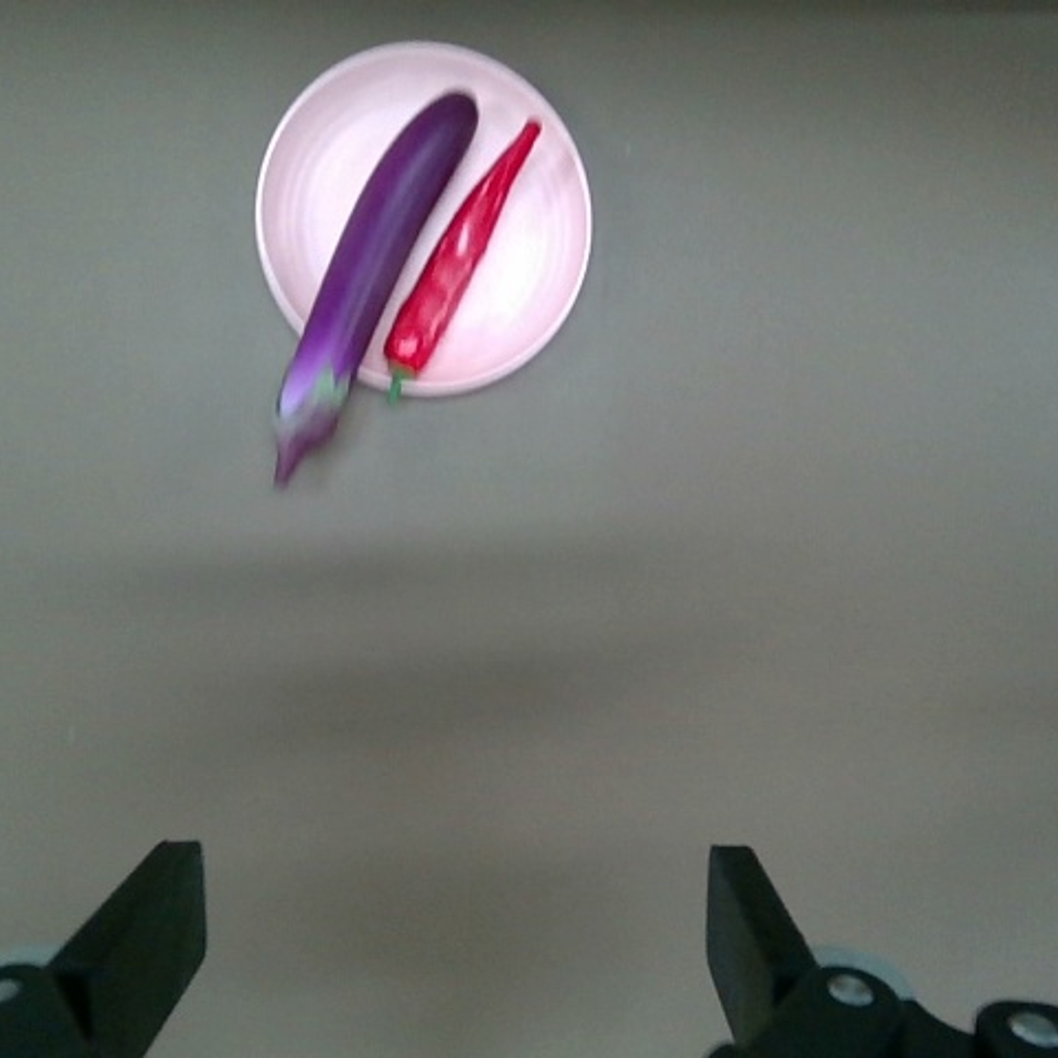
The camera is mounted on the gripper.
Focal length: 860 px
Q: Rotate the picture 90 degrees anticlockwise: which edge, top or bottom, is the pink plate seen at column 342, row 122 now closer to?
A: bottom
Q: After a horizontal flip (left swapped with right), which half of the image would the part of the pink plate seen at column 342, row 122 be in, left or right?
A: right
